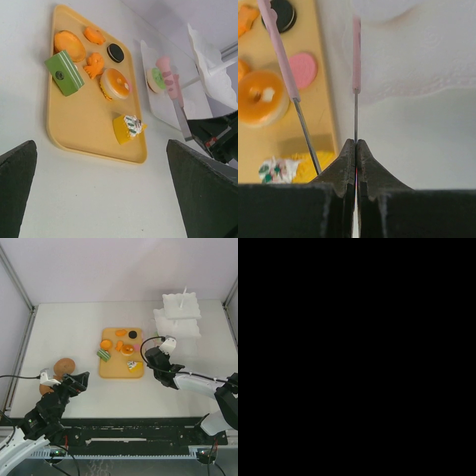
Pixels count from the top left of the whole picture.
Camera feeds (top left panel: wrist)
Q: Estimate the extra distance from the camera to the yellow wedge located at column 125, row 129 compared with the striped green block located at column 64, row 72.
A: About 0.061 metres
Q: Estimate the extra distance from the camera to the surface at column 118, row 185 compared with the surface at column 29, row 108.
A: About 0.068 metres
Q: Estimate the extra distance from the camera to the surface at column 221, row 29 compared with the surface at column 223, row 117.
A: About 0.464 metres
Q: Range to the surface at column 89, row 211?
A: About 0.319 metres
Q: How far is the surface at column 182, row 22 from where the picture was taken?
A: About 0.816 metres
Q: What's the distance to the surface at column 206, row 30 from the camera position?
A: About 0.863 metres
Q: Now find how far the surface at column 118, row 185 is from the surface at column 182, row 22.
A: About 0.673 metres
